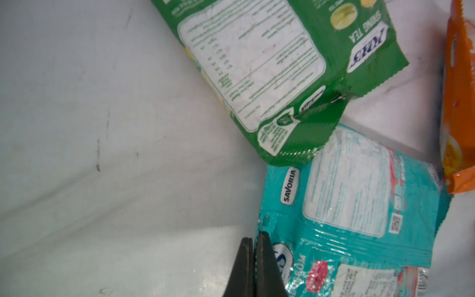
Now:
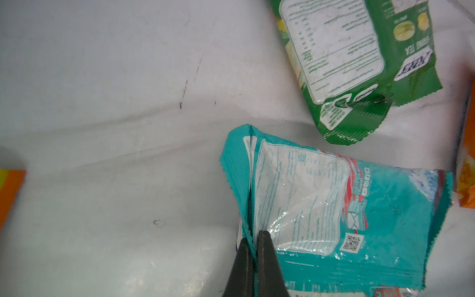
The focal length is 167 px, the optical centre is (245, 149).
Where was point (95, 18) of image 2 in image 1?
out of view
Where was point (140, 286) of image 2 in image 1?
out of view
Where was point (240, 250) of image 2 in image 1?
on the gripper
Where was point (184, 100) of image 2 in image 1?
[100, 161]
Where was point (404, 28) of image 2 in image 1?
[342, 13]
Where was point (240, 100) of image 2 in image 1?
[167, 143]
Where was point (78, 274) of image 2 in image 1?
out of view
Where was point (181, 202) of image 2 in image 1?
[126, 264]
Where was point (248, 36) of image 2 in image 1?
[160, 70]
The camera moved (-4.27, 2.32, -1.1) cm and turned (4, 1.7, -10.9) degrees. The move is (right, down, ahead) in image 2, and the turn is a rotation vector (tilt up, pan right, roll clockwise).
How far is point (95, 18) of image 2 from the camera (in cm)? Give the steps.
Same point in image 1: out of view, so can't triangulate
Depth ≈ 8.2 cm
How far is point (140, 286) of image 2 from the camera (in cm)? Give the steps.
Same point in image 1: out of view, so can't triangulate
Depth ≈ 9.4 cm
